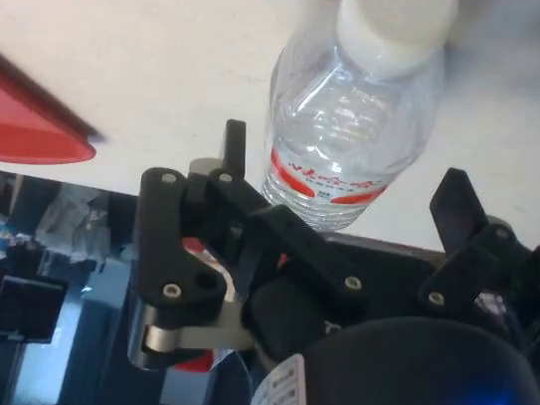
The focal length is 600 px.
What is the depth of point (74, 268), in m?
4.909
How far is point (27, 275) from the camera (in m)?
2.965
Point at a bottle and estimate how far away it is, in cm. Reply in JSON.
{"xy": [357, 82], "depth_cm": 20.1}
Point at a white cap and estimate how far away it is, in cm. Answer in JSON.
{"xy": [391, 30], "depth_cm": 16.6}
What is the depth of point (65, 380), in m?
4.839
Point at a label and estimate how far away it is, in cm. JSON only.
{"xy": [331, 188], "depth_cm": 25.6}
